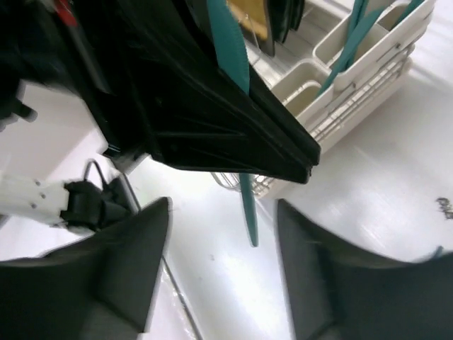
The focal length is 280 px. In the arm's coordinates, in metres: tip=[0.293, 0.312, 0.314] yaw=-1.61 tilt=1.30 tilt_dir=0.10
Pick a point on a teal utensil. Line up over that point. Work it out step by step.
Teal utensil: pixel (225, 30)
Going straight down, the gripper lands at: (322, 254)
Error right in the picture ≈ 0.028 m (as if seen from straight overhead; perspective puts the point's pixel left of the landing spot)
Error up in the picture ≈ 0.063 m
Picture right, in the arm's axes = (cos(yaw), sin(yaw)) = (cos(-1.61), sin(-1.61)) = (-0.039, -0.999)
Picture up, in the arm's axes = (-sin(yaw), cos(yaw)) = (0.999, -0.039)
Move = error right × picture right + error up × picture up = 0.028 × (-0.039, -0.999) + 0.063 × (0.999, -0.039) = (0.062, -0.030) m
Target = tip + move = (0.293, 0.312) + (0.062, -0.030) = (0.355, 0.282) m
Distance to move = √(0.062² + (-0.030)²) = 0.069 m
Lined up before the move (within 0.02 m)? 0.069 ≥ 0.02, so no
